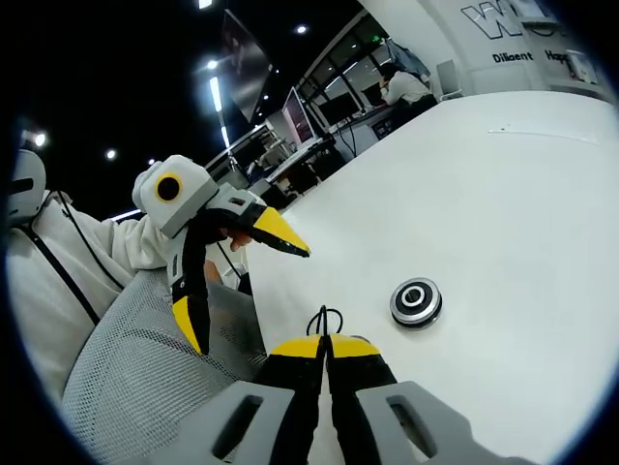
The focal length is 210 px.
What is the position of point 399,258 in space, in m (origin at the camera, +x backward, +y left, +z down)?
(-0.211, -0.089, 0.022)

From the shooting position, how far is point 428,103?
1.497m

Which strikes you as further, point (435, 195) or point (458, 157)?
point (458, 157)

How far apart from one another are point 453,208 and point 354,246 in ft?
0.469

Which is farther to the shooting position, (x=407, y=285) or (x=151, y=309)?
(x=151, y=309)

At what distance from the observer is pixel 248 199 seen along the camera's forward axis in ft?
0.572

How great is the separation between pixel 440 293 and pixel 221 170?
18.013 feet

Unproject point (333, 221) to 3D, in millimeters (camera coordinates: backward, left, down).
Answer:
(-382, -28, -31)

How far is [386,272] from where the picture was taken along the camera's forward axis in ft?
0.681

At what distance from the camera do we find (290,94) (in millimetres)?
688

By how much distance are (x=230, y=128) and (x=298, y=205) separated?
4.723 meters

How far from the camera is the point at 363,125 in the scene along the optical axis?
186.3 centimetres

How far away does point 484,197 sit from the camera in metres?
0.187

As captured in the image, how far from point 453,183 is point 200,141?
494.0 cm

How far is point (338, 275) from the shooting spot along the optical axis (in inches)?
9.89

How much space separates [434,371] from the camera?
4.05 inches

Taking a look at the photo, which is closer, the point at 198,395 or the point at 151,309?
the point at 198,395
